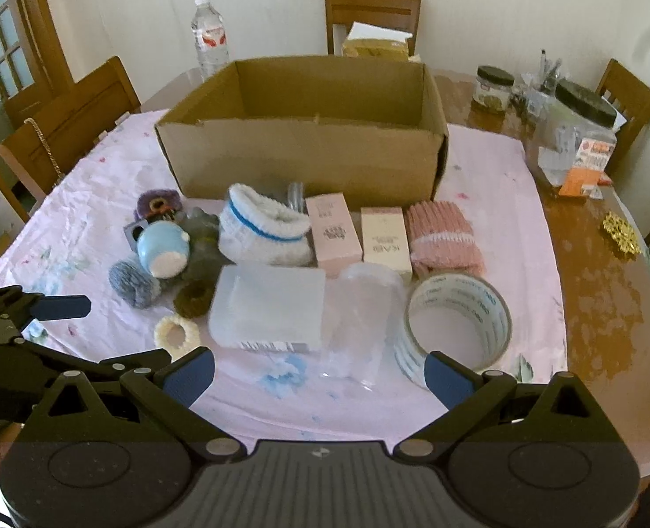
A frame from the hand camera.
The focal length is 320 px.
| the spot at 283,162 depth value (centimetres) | 31 |
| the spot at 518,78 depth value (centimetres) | 106 |
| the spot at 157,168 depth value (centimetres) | 43 |
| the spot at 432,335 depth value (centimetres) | 26 |
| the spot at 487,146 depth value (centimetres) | 43 |
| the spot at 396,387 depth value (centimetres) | 23 |
